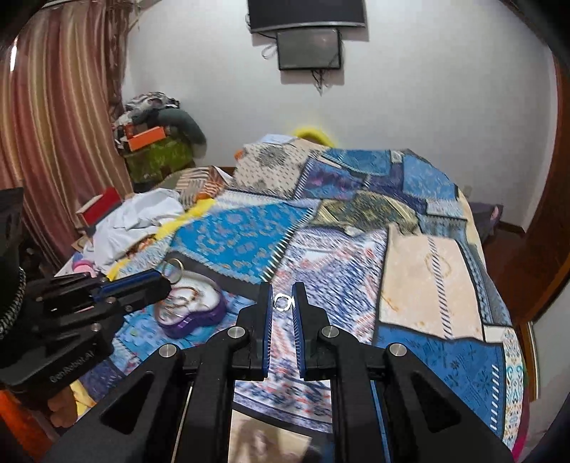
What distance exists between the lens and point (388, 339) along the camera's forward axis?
190 millimetres

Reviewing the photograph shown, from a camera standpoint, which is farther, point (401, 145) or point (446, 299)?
point (401, 145)

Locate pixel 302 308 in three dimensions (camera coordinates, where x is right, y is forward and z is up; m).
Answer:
(0.011, 0.095, -0.033)

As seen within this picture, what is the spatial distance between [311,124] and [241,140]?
567mm

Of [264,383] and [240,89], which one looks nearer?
[264,383]

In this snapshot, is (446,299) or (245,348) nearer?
(245,348)

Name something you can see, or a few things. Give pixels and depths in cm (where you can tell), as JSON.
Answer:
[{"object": "purple heart-shaped box", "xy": [200, 317], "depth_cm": 25.4}, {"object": "small silver ring", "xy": [281, 303]}]

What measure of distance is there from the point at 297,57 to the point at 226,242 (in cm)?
128.9

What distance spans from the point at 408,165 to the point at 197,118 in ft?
5.298

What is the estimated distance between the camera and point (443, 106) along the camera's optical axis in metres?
0.927

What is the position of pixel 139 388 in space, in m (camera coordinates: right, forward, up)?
(-0.045, 0.048, -0.050)

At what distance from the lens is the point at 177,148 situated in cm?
153.8

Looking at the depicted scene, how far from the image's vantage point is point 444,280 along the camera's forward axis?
26.5cm

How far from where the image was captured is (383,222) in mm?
448

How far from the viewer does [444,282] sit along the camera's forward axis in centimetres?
26.1

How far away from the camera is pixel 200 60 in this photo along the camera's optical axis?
4.017 feet

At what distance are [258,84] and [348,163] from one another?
41.18 inches

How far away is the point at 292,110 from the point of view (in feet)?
4.382
